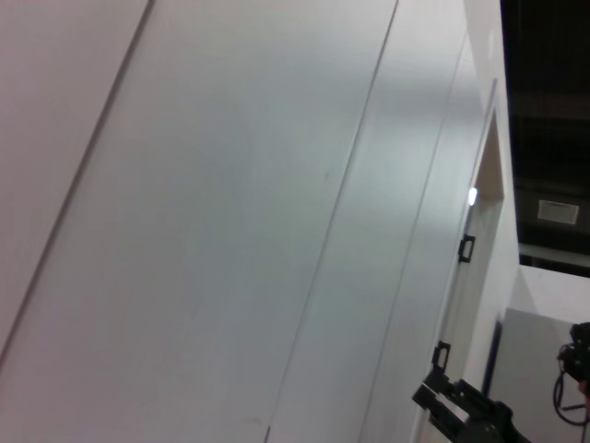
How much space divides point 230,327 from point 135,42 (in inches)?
10.92

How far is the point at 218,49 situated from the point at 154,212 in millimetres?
141

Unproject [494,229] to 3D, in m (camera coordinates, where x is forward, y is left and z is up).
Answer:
(1.802, -0.656, -0.017)

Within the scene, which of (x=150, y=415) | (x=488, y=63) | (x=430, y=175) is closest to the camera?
(x=150, y=415)

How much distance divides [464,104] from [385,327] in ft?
1.765

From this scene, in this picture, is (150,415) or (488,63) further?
(488,63)

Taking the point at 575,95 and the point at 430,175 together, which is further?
the point at 575,95

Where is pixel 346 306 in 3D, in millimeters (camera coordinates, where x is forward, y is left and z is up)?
(814, -83, -120)

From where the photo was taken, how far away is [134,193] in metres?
0.389

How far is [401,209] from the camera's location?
969 mm

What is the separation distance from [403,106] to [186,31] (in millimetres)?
536

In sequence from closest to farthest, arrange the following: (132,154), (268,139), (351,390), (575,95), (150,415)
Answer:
(132,154) < (150,415) < (268,139) < (351,390) < (575,95)

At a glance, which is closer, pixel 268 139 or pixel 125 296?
pixel 125 296

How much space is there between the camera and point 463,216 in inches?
57.24

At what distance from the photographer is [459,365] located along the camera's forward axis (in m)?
1.729

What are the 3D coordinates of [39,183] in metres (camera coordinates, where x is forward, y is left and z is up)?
(0.321, 0.141, 0.023)

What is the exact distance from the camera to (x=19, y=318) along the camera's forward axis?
0.327 metres

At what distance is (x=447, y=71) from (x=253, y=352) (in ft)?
2.384

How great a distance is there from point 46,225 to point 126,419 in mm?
177

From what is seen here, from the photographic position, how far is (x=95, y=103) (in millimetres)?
346

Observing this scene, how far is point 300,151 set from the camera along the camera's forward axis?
1.961 feet

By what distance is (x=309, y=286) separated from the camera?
0.686 metres

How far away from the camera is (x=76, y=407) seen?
1.246ft
